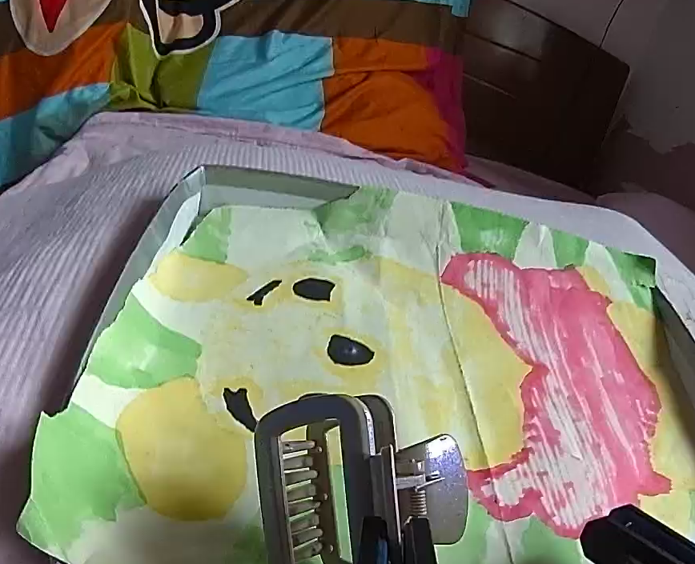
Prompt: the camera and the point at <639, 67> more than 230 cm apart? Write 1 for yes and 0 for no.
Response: 0

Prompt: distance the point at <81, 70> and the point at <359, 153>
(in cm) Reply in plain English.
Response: Around 61.2 cm.

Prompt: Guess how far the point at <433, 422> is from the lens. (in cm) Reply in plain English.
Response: Its depth is about 20.8 cm.

